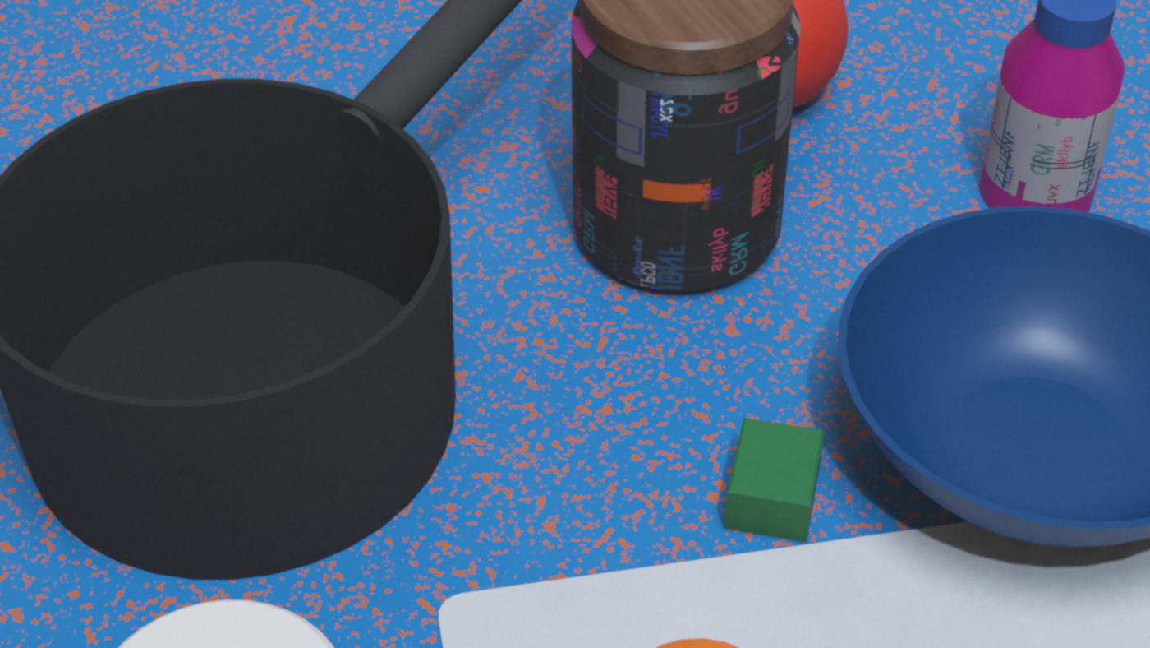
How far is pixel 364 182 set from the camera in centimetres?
75.7

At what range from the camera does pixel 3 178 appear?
70.4 cm

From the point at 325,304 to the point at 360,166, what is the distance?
6.6cm

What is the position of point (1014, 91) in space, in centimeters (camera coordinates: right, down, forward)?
(17.8, -9.4, 78.5)

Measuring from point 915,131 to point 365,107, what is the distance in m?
0.269

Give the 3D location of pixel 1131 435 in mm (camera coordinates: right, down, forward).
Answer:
(210, 42, 733)

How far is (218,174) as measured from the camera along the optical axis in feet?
2.534

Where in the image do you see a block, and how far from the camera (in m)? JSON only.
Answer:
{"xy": [774, 479], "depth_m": 0.697}

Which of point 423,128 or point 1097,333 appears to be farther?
point 423,128

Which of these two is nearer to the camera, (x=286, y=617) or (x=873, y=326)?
(x=286, y=617)

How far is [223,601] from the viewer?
559mm

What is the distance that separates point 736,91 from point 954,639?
21.3 cm

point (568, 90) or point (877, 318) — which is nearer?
point (877, 318)

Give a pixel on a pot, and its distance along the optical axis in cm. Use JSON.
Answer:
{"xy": [232, 299], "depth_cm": 78.9}

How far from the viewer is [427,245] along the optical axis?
2.423 feet

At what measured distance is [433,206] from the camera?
71.3 cm

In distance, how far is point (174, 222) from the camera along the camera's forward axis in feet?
2.566

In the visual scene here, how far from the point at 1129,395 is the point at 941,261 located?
88mm

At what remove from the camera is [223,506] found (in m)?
0.664
